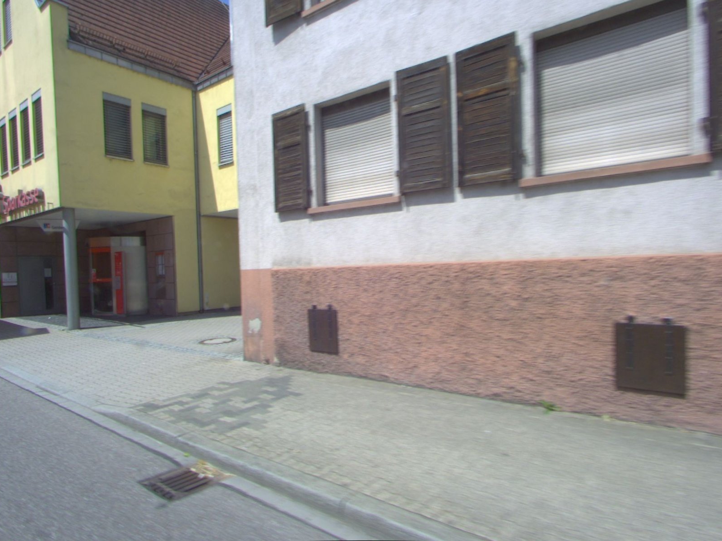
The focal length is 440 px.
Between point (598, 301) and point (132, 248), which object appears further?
point (132, 248)

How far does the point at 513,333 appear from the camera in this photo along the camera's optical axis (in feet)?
14.7

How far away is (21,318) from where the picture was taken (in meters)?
14.3

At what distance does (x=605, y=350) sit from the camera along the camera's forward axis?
3.97 meters

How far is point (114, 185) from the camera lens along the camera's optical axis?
40.6 feet

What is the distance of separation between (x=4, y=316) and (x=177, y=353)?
11.1m

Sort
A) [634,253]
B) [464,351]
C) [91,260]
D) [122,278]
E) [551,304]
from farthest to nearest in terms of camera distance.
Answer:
[91,260] > [122,278] > [464,351] > [551,304] > [634,253]

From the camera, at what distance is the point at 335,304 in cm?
587

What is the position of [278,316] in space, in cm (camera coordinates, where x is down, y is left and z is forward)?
(66, 122, 655)

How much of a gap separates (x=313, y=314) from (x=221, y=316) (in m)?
8.31

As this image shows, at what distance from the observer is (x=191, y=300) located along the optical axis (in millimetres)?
14165

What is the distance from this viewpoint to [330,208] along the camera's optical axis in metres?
5.90

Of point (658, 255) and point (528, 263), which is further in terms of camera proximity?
point (528, 263)

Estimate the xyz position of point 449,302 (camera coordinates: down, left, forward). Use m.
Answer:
(0.34, -0.98, 4.89)

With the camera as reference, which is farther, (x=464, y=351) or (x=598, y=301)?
(x=464, y=351)

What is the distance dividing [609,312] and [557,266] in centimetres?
59

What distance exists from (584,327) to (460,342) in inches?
49.4

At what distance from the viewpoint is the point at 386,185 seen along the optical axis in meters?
5.60

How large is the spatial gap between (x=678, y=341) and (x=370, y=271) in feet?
10.4

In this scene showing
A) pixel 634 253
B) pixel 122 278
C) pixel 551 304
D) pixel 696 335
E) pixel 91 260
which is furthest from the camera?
pixel 91 260

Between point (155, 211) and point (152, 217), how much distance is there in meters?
1.17

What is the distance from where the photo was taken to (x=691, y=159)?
360 centimetres

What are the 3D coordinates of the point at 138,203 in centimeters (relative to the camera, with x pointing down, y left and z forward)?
(-186, 644, 1288)
